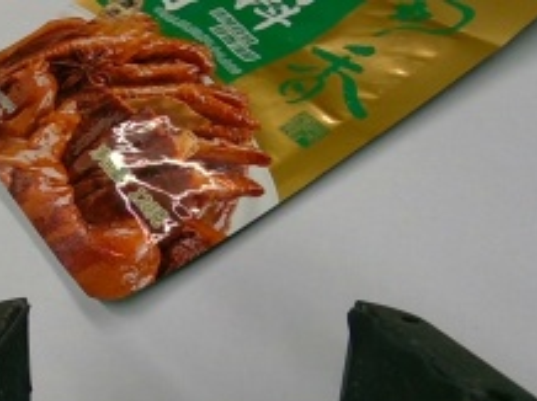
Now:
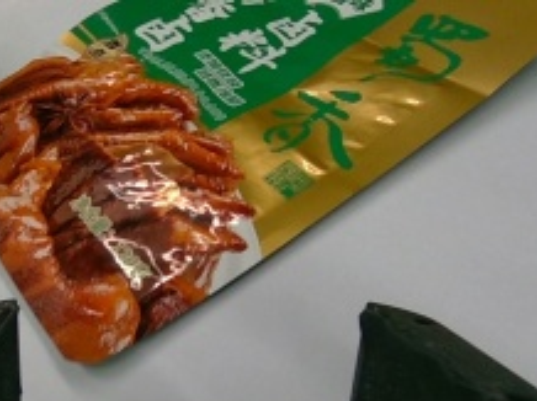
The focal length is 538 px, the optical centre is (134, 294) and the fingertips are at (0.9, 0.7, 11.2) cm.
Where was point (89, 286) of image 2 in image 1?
[110, 230]
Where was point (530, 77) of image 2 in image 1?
out of view
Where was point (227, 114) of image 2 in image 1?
[243, 68]
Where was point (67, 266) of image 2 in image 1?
[88, 213]
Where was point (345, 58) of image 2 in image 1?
[359, 14]
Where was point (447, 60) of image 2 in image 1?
[460, 13]
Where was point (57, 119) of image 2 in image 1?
[75, 75]
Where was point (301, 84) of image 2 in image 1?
[315, 40]
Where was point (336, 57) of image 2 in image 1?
[350, 14]
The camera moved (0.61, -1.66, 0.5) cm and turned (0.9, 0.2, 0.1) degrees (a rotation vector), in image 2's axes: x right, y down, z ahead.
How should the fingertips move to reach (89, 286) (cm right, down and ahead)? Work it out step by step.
Same point in image 1: (110, 230)
Lens distortion: small
With the camera's turn undone = (110, 230) rotated by (-0.9, -0.2, -0.1) degrees = (108, 239)
Shift in y = 239 - 286 = -47 px
Pixels from centre = 239 - 294 = -55 px
Depth = (focal length · move down - pixels from centre · move ahead) / shift = (538 · (-1.66) - (-55) · 0.5) / (-47) = (-893.08 - (-27.5)) / (-47) = -865.58 / (-47) = 18.4 cm
Right of the camera = (x - centre x) · depth / focal length = (89 - 134) · 18.4 / 538 = -1.5 cm
Down from the camera = (y - centre y) · depth / focal length = (286 - 294) · 18.4 / 538 = -0.3 cm
Offset = (right, down, depth) - fingertips = (-1.5, -0.3, 18.4) - (0.9, 0.7, 11.2) = (-2.4, -1.0, 7.2) cm
Is that point where the fingertips would close? no
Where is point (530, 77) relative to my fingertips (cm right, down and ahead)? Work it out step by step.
Same point in image 1: out of view, so can't triangulate
Depth by eye ≈ 20.2 cm
Right of the camera ≈ 15.1 cm
Down from the camera ≈ -8.3 cm
Offset = (right, down, depth) - fingertips = (15.1, -8.3, 20.2) - (0.9, 0.7, 11.2) = (14.2, -9.0, 9.0) cm
Is that point where the fingertips would close? no
